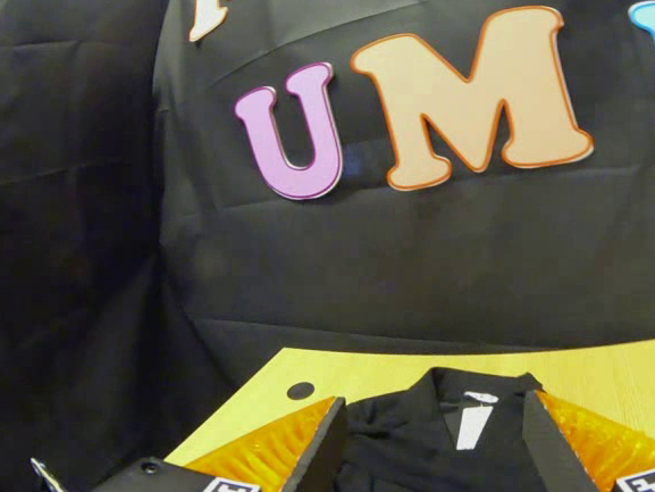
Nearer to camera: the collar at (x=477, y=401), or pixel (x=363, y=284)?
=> the collar at (x=477, y=401)
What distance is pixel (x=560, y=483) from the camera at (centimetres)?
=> Maybe 7.6 cm.
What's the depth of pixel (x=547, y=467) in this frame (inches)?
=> Pixel (x=547, y=467) sits about 3.6 in away.
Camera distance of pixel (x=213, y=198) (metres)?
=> Around 0.938 m.
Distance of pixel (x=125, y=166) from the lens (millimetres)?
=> It's roughly 947 mm from the lens.
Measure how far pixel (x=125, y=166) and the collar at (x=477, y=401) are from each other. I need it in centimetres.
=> Best guess: 107.0 cm.
